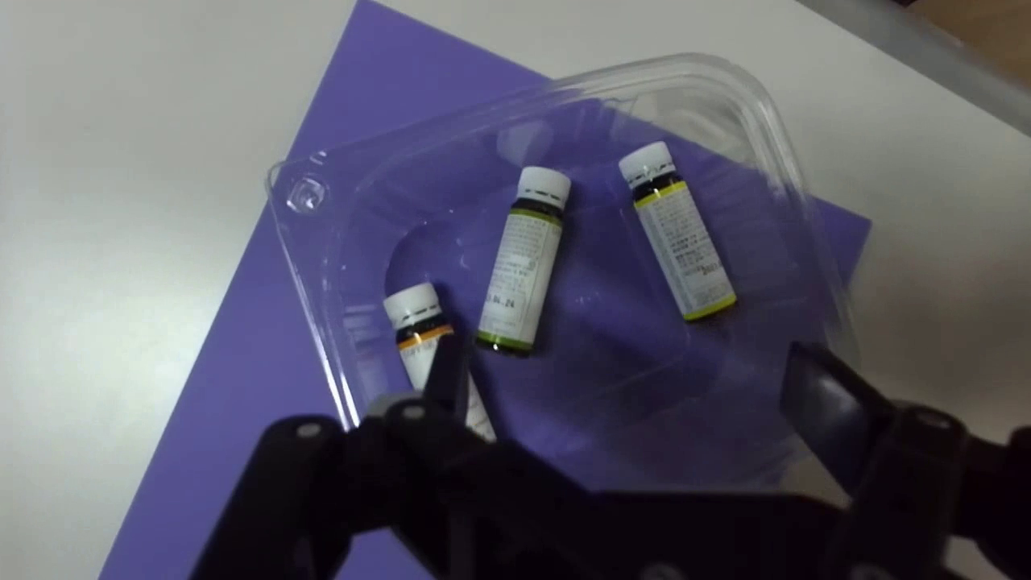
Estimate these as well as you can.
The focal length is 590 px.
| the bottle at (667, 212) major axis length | 8 cm |
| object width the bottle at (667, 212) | 2 cm |
